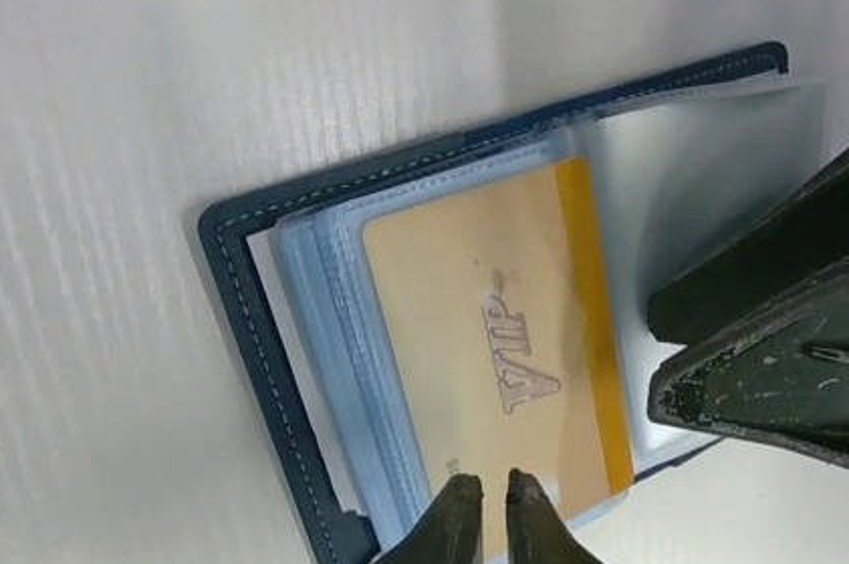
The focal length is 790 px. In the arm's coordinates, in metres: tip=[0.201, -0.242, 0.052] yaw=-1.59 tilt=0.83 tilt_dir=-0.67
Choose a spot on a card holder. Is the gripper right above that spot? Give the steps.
Card holder: pixel (345, 542)
Spot straight below the gripper: (414, 448)
Gap right in the image ≈ -0.016 m
Gap up in the image ≈ -0.021 m
Image right, in the arm's axes = (cos(yaw), sin(yaw)) = (cos(-1.59), sin(-1.59)) = (-0.019, -1.000)
Image up, in the arm's axes = (-sin(yaw), cos(yaw)) = (1.000, -0.019)
Move = gap right × image right + gap up × image up = -0.016 × (-0.019, -1.000) + (-0.021) × (1.000, -0.019) = (-0.021, 0.016) m
Target = tip + move = (0.201, -0.242) + (-0.021, 0.016) = (0.180, -0.226) m
Distance to move = √((-0.021)² + 0.016²) = 0.026 m
Lined up (within 0.02 m)? 0.026 ≥ 0.02, so no
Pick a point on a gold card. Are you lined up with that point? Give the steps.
Gold card: pixel (489, 270)
Spot straight below the gripper: (414, 448)
Gap right in the image ≈ 0.018 m
Gap up in the image ≈ 0.038 m
Image right, in the arm's axes = (cos(yaw), sin(yaw)) = (cos(-1.59), sin(-1.59)) = (-0.019, -1.000)
Image up, in the arm's axes = (-sin(yaw), cos(yaw)) = (1.000, -0.019)
Move = gap right × image right + gap up × image up = 0.018 × (-0.019, -1.000) + 0.038 × (1.000, -0.019) = (0.038, -0.019) m
Target = tip + move = (0.201, -0.242) + (0.038, -0.019) = (0.239, -0.261) m
Distance to move = √(0.038² + (-0.019)²) = 0.042 m
Lined up (within 0.02 m)? 0.042 ≥ 0.02, so no
